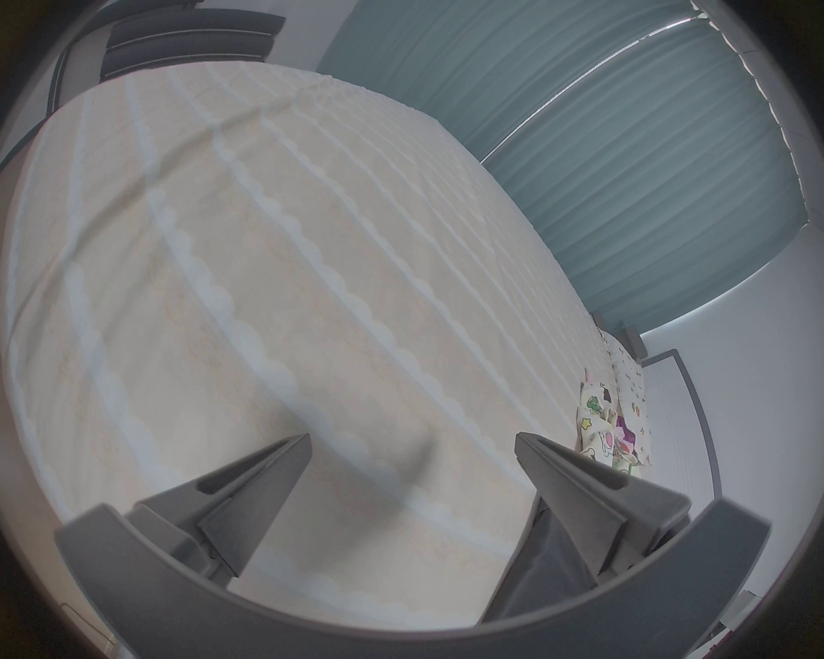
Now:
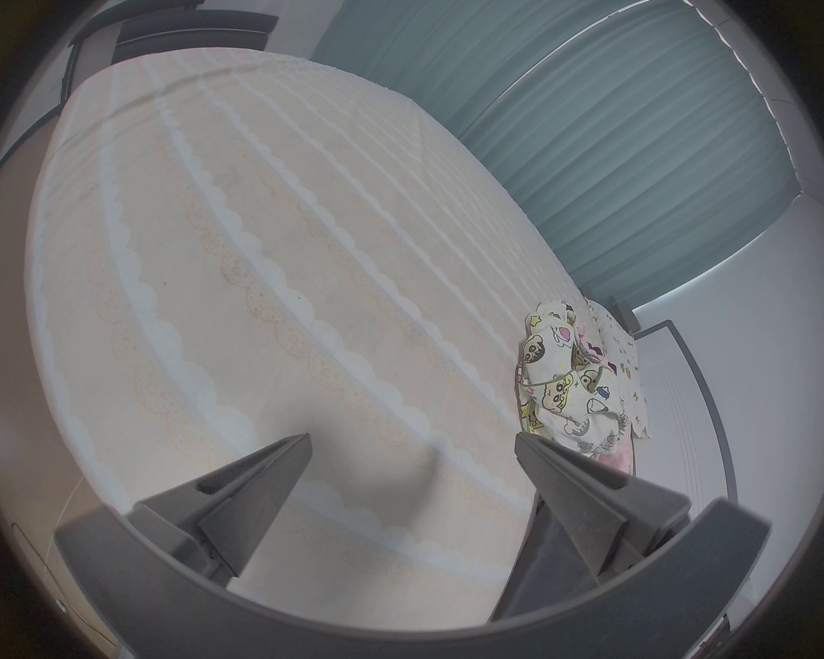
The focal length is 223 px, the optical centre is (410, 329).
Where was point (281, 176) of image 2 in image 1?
[427, 390]
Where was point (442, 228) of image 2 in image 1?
[530, 358]
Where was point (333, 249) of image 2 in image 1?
[489, 468]
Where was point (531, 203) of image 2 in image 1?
[551, 230]
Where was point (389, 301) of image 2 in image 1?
[520, 488]
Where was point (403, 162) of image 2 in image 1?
[486, 265]
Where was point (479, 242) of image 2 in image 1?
[547, 347]
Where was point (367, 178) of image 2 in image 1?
[480, 330]
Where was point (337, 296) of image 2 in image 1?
[499, 511]
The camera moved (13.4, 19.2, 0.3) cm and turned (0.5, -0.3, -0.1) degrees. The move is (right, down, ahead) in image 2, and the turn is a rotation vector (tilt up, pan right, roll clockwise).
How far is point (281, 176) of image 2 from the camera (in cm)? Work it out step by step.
Same point in image 1: (427, 390)
Lens distortion: too large to triangulate
Depth by eye ≈ 16.5 cm
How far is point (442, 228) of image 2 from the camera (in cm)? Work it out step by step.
Same point in image 1: (530, 358)
Lens distortion: too large to triangulate
Depth by eye ≈ 30.3 cm
